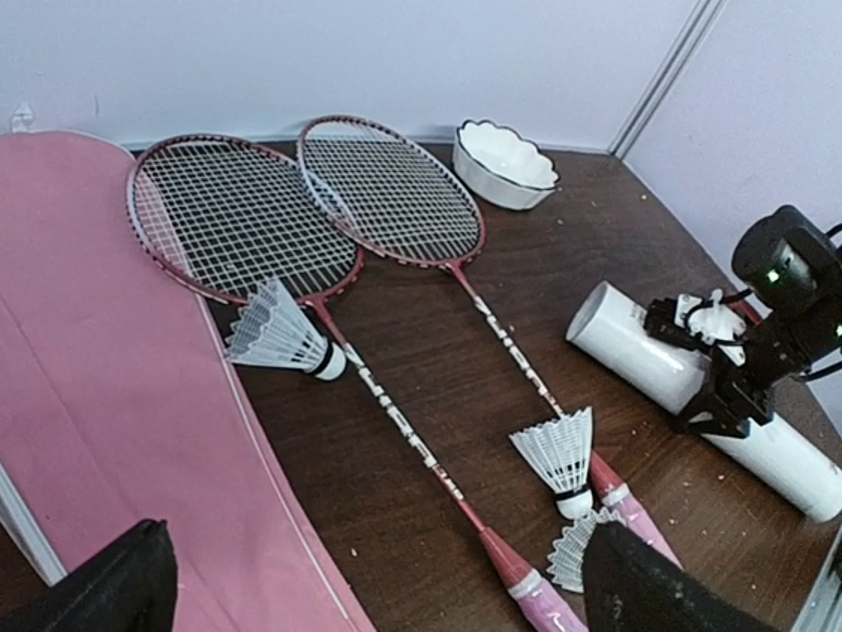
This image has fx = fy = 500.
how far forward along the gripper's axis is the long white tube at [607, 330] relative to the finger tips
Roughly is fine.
About 30 cm
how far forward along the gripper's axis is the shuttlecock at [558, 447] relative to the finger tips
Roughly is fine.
About 19 cm
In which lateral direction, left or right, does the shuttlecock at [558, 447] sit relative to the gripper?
Right
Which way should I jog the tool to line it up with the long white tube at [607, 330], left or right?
Right
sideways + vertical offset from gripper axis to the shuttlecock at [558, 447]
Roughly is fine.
Right by 12 cm, down by 14 cm
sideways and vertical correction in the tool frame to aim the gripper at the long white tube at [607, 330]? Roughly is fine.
Right by 20 cm, down by 11 cm
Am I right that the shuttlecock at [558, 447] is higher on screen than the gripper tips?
Yes
